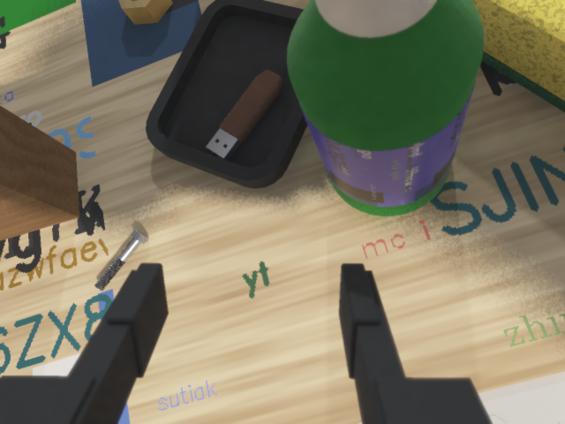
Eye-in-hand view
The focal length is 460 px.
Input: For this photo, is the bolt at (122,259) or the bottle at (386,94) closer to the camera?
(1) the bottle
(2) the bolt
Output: (1) the bottle
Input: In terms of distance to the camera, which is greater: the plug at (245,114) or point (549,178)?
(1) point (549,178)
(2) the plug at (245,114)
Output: (2) the plug at (245,114)
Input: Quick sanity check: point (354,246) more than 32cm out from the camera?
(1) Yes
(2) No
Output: (2) No
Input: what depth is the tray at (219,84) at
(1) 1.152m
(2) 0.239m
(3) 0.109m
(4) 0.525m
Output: (2) 0.239m
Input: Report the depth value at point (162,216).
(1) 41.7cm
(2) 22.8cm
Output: (2) 22.8cm
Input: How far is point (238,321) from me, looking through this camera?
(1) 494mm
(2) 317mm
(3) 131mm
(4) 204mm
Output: (4) 204mm
